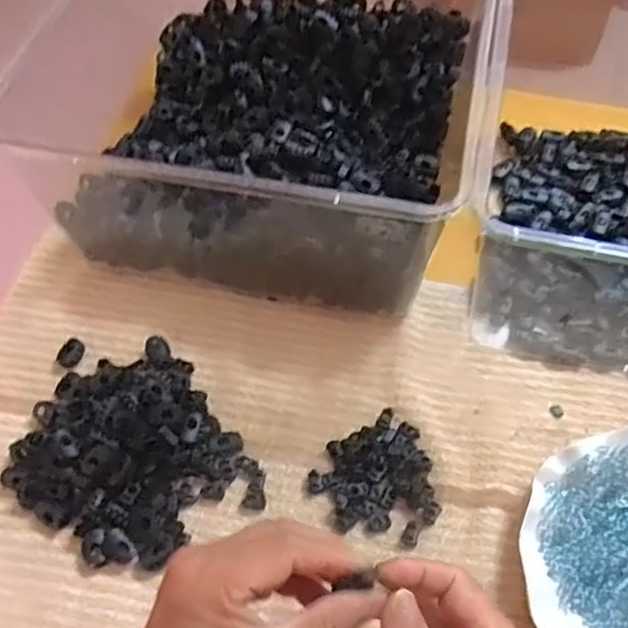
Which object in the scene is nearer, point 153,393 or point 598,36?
point 153,393

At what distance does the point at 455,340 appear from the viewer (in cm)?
49.5

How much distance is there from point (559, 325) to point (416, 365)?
0.12 metres

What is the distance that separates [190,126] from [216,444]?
28.3 centimetres

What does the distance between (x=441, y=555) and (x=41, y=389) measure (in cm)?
29.4

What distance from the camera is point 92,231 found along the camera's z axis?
50.5 cm

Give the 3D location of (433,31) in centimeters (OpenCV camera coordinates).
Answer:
(9.9, -23.0, 57.2)

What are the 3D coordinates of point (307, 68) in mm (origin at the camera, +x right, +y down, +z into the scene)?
(-4, -198, 570)

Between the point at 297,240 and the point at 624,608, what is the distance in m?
0.30

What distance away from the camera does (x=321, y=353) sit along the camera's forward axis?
0.49 meters

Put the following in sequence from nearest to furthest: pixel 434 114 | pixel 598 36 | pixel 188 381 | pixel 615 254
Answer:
pixel 615 254
pixel 188 381
pixel 434 114
pixel 598 36

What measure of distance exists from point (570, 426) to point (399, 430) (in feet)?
0.40

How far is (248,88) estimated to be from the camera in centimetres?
57.3

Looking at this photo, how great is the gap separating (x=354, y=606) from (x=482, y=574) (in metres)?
0.14

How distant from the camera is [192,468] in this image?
0.43 meters

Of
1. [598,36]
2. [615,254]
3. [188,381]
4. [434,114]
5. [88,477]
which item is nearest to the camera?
[615,254]

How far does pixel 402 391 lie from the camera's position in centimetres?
46.8

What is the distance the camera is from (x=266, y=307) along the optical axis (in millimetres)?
516

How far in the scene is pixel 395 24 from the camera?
57.1 centimetres

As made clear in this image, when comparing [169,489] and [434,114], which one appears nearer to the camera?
[169,489]

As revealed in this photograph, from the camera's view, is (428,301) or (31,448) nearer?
(31,448)

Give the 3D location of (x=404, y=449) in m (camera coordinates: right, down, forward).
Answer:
(0.061, 0.090, 0.437)

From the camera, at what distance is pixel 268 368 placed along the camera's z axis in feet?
1.60
